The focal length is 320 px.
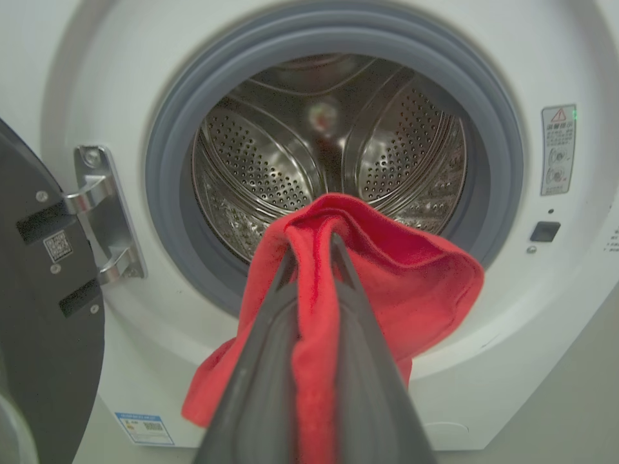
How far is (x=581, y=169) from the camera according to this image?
25.6 centimetres

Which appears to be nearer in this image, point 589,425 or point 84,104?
point 84,104

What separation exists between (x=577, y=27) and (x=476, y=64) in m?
0.067

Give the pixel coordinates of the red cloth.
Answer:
(420, 283)

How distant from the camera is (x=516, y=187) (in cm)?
26.8

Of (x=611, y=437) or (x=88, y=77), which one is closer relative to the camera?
(x=88, y=77)

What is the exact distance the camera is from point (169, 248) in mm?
317

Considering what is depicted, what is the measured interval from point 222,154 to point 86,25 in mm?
467

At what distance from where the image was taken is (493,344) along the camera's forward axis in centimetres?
36.2

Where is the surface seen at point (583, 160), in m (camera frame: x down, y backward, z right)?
(-0.061, -0.252, 0.232)

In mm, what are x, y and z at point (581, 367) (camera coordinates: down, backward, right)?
(313, -691, 626)

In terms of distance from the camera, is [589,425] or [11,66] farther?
[589,425]

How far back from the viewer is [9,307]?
21.9 centimetres

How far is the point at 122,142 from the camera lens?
25.9 centimetres

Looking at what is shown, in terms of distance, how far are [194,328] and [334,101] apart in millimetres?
456

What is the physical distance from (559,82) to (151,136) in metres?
0.315

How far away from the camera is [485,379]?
1.332 feet

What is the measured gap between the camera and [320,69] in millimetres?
552
